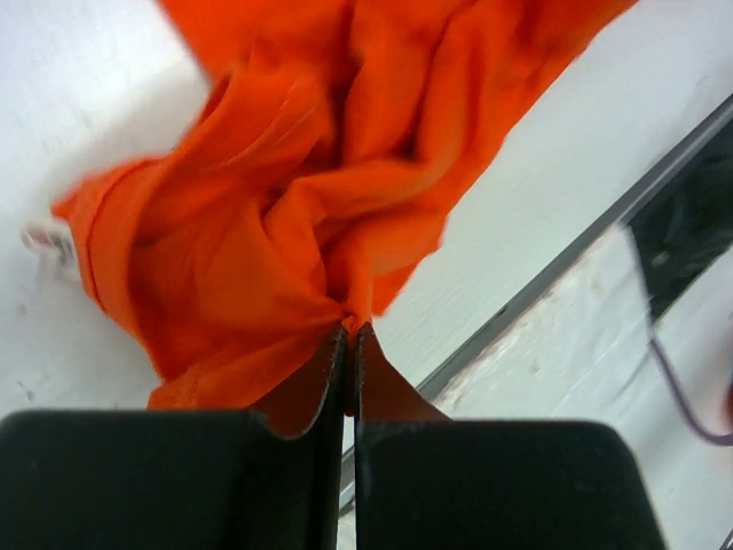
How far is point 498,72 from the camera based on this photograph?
22.8 centimetres

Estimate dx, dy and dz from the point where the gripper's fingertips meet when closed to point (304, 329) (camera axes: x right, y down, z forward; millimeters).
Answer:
(-16, -7, 9)

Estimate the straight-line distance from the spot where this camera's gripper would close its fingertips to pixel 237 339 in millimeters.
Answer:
48

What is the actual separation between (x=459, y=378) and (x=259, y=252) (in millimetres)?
174

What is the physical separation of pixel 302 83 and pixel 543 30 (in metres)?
0.14

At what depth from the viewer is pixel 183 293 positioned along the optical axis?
0.17 metres

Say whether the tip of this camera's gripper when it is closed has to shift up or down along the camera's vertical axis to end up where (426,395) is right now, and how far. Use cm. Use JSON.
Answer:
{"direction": "down", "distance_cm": 4.8}

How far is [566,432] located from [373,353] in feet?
0.28

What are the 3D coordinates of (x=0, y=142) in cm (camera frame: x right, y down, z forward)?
(-13.6, -4.9, 16.1)

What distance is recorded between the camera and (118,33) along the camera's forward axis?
0.17 meters

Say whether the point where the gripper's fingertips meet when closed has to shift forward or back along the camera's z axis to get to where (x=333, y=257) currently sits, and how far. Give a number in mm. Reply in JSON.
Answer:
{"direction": "forward", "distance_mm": 46}

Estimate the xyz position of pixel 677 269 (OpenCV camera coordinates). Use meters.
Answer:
(0.262, -0.008, 0.381)

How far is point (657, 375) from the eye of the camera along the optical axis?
0.40m

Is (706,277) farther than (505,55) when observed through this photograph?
Yes

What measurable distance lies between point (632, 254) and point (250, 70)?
30.5cm

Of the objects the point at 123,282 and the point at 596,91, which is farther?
the point at 596,91

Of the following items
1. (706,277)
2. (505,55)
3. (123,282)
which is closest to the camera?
(123,282)

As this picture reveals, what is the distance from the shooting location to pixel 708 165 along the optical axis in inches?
14.04

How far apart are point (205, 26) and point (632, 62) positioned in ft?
0.94

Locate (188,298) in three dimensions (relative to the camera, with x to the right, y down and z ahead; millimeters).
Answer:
(-71, 8, 169)

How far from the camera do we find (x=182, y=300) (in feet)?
0.56

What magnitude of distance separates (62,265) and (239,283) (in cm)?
7.9

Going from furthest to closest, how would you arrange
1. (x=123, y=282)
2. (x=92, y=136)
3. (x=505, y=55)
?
(x=505, y=55), (x=92, y=136), (x=123, y=282)

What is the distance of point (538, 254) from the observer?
303 millimetres

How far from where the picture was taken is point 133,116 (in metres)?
0.18

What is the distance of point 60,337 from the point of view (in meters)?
0.18
